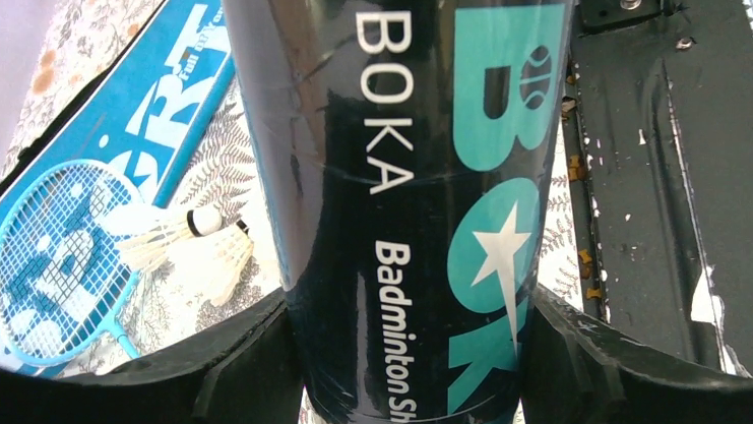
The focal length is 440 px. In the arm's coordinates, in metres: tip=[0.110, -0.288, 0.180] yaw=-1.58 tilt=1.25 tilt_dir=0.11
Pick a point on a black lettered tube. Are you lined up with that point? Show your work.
Black lettered tube: at (400, 75)
Where the gripper would land if it went straight down: (419, 287)
Error right in the image ≈ 0.030 m (as if seen from straight overhead; perspective puts the point's pixel left of the landing spot)
Error up in the image ≈ 0.009 m
Image right, in the arm's axes = (cos(yaw), sin(yaw)) = (cos(-1.58), sin(-1.58)) = (-0.009, -1.000)
Image up, in the arm's axes = (-sin(yaw), cos(yaw)) = (1.000, -0.009)
Move = error right × image right + error up × image up = 0.030 × (-0.009, -1.000) + 0.009 × (1.000, -0.009) = (0.009, -0.030) m
Goal = tip + move = (0.110, -0.288) + (0.009, -0.030) = (0.119, -0.318) m
Length of the move = √(0.009² + (-0.030)²) = 0.031 m
Lined up (within 0.02 m)? 0.031 ≥ 0.02, so no
